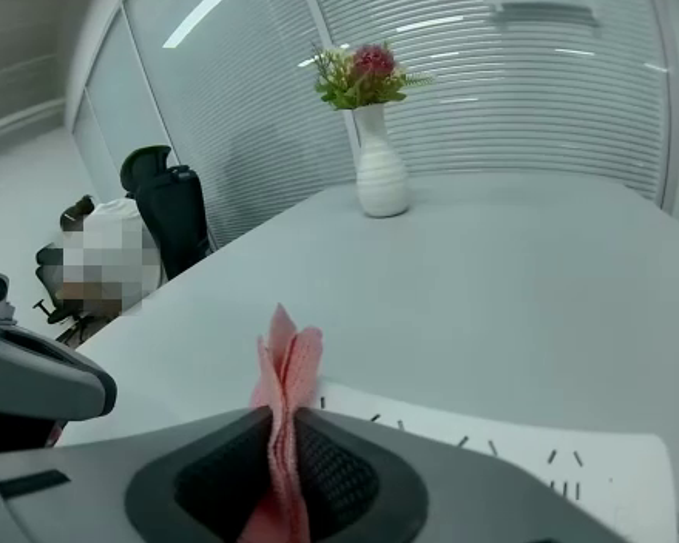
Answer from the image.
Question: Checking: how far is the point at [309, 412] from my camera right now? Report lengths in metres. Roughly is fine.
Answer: 0.09 m

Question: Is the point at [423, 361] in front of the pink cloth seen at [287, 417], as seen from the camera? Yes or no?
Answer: no

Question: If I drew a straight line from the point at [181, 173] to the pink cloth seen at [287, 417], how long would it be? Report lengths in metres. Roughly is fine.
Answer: 1.10 m

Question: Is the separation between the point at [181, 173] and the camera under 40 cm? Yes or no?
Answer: no

